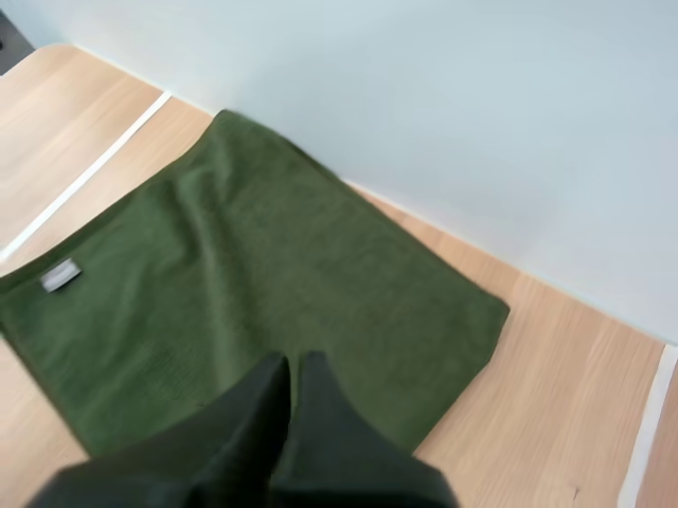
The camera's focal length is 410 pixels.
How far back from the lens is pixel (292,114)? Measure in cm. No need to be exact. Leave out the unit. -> 42
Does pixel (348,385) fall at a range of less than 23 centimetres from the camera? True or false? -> false
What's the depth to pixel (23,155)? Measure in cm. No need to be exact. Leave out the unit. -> 50
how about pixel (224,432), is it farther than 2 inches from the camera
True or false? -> true
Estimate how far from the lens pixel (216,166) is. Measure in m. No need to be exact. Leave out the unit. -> 0.47
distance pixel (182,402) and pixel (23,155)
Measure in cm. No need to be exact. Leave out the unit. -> 38
